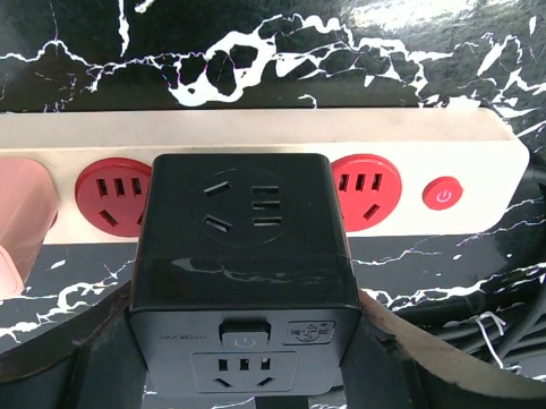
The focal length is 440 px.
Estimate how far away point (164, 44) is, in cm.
16.1
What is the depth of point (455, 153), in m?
0.16
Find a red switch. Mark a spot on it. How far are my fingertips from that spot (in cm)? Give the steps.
Where the fingertips would meet: at (247, 289), depth ≈ 14.9 cm
Red switch: at (444, 193), depth ≈ 17.5 cm
Ahead = object depth - fingertip depth = 17.5 - 14.9 = 2.6 cm
Right of the fingertips ≈ 7.8 cm
Down from the fingertips ≈ -3.5 cm
Distance = √(ahead² + right² + down²) = √(2.6² + 7.8² + (-3.5)²) = 8.9 cm
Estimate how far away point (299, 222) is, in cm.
12.5
